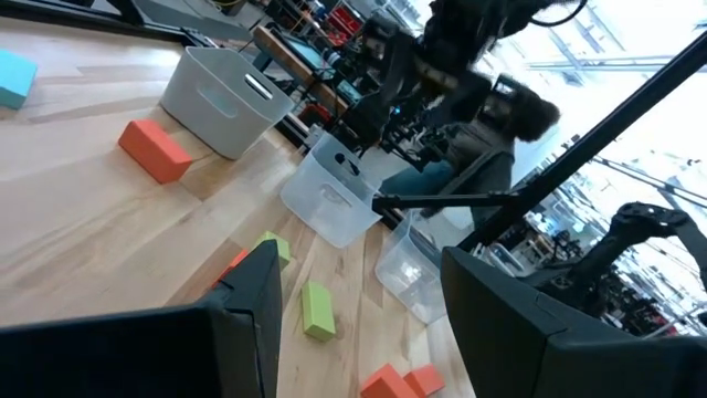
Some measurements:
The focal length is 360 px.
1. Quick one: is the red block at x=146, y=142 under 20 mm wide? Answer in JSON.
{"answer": false}
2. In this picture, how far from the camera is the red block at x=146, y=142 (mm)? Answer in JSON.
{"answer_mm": 346}
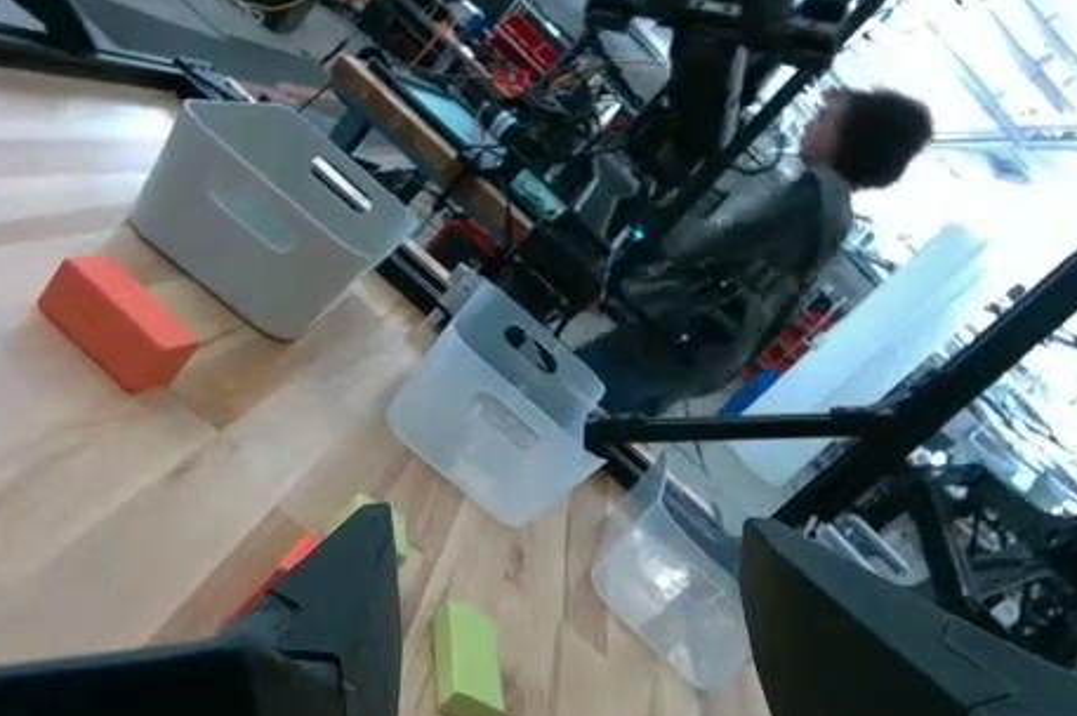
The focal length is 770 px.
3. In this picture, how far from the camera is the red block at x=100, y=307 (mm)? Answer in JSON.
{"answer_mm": 345}
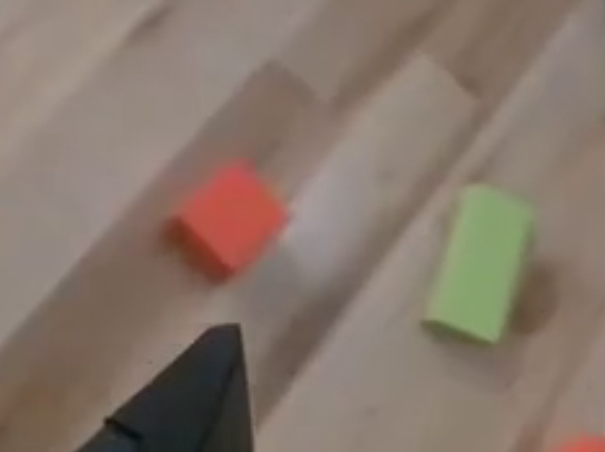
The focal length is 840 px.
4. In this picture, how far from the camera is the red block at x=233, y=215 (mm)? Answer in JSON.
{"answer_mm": 291}
